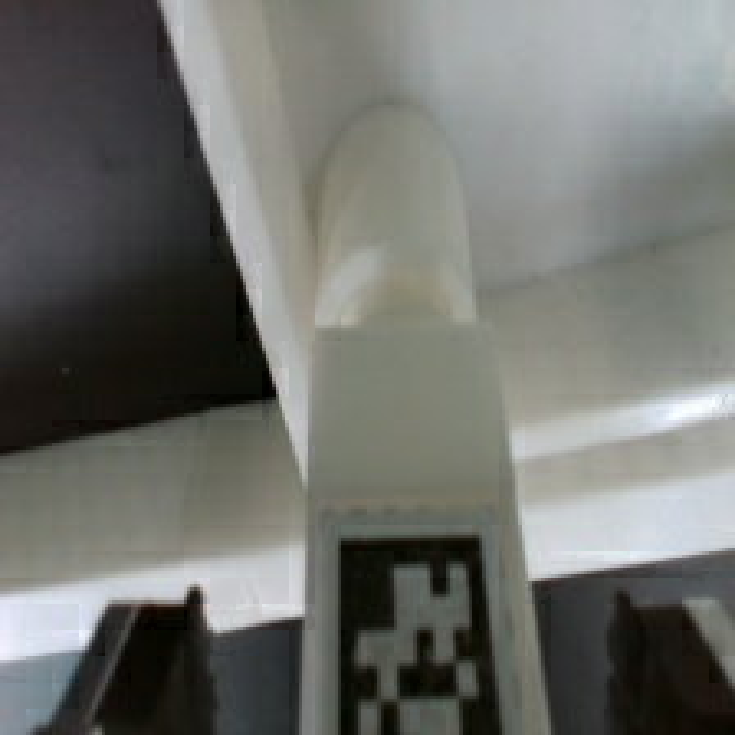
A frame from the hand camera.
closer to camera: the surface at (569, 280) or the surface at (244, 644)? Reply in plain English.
Of the surface at (569, 280) and the surface at (244, 644), the one in front from the camera's view is the surface at (569, 280).
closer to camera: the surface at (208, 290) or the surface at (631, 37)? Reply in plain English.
Of the surface at (208, 290) and the surface at (631, 37), the one in front from the camera's view is the surface at (631, 37).
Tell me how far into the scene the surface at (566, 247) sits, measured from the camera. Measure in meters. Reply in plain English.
In camera coordinates, the surface at (566, 247) has a depth of 0.13 m.
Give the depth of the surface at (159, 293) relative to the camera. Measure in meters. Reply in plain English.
The photo places the surface at (159, 293) at a depth of 0.14 m.
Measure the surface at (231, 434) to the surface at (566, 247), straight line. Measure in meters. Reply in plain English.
The surface at (566, 247) lies at a distance from the surface at (231, 434) of about 0.09 m.
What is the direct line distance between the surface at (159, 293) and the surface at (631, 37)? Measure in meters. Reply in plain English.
The distance from the surface at (159, 293) to the surface at (631, 37) is 0.12 m.
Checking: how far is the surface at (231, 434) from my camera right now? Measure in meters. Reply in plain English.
The photo places the surface at (231, 434) at a depth of 0.15 m.
